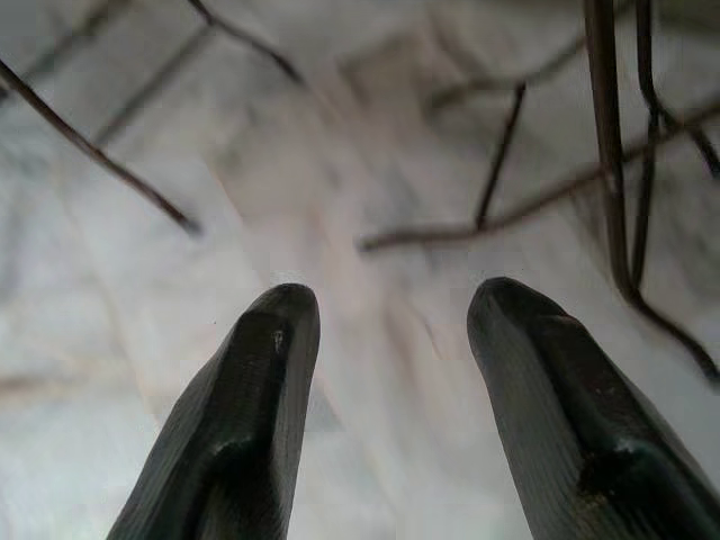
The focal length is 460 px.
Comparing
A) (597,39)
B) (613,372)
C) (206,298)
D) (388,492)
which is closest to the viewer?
(613,372)

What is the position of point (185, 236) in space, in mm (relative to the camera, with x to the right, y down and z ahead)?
(-351, -63, 902)

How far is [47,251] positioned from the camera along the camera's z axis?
2.922 feet

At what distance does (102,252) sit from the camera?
0.888 metres

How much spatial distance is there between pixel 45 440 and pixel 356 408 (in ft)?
1.685

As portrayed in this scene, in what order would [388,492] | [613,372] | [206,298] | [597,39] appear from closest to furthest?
[613,372]
[597,39]
[388,492]
[206,298]

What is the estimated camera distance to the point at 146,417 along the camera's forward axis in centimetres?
75.5

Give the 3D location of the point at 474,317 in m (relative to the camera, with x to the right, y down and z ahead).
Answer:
(0.025, 0.011, 0.102)

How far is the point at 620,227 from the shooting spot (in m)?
0.565

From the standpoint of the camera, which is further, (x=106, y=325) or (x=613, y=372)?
(x=106, y=325)

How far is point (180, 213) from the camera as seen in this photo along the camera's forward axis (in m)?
0.875

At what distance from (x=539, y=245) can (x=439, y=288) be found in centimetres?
21.9

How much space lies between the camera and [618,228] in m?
0.566

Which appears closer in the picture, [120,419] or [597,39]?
[597,39]

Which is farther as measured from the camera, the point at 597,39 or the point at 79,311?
the point at 79,311

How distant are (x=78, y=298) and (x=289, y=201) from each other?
436 mm

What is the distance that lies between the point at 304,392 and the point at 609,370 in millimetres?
48

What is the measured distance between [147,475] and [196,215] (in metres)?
0.933

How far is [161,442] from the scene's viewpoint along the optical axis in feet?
0.200

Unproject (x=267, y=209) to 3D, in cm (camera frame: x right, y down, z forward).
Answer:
(-19.5, -12.1, 93.3)

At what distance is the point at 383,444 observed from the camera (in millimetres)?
711

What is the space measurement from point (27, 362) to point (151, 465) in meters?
0.941

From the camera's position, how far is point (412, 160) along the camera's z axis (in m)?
0.996
